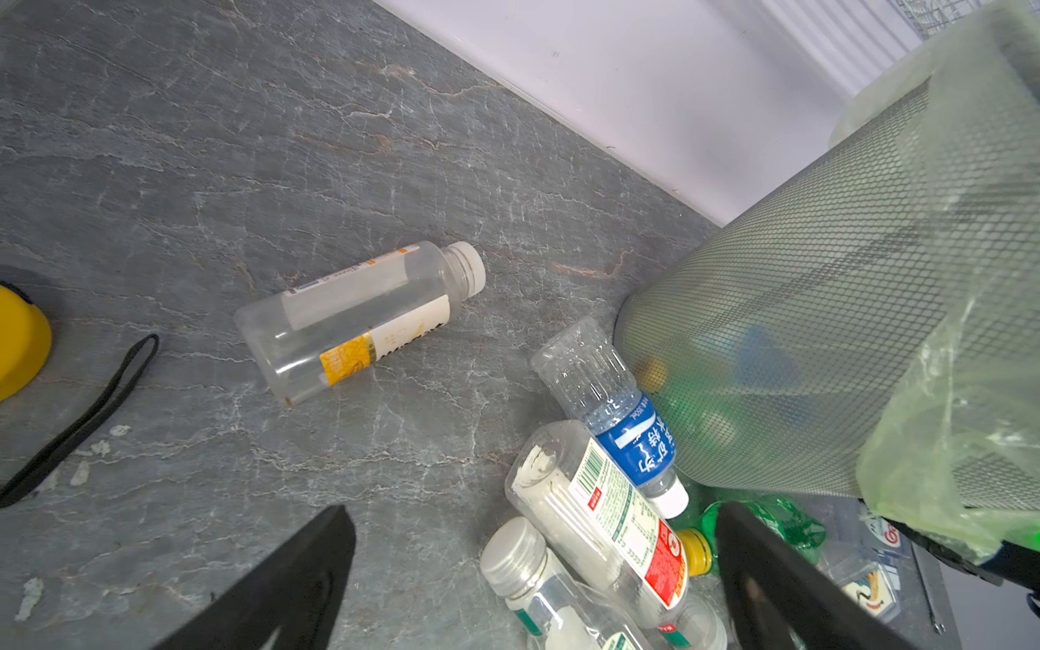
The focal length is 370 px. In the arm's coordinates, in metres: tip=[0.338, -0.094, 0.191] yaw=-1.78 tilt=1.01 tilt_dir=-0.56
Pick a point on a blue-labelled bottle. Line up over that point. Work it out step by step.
Blue-labelled bottle: pixel (631, 439)
Spot straight below the gripper: (392, 515)
Offset right in the image ≈ 0.154 m
Offset up in the image ≈ 0.047 m
Image right, in the arm's axes = (cos(yaw), sin(yaw)) = (cos(-1.78), sin(-1.78)) = (-0.208, -0.978)
Image up, in the arm's axes = (-sin(yaw), cos(yaw)) = (0.978, -0.208)
Move = offset right × image right + offset up × image up = 0.154 × (-0.208, -0.978) + 0.047 × (0.978, -0.208) = (0.014, -0.160) m
New position = tip + move = (0.338, -0.094) + (0.014, -0.160) = (0.352, -0.254) m
Distance to move = √(0.014² + (-0.160)²) = 0.161 m
Lined up already (within 0.02 m)? 0.161 ≥ 0.02, so no
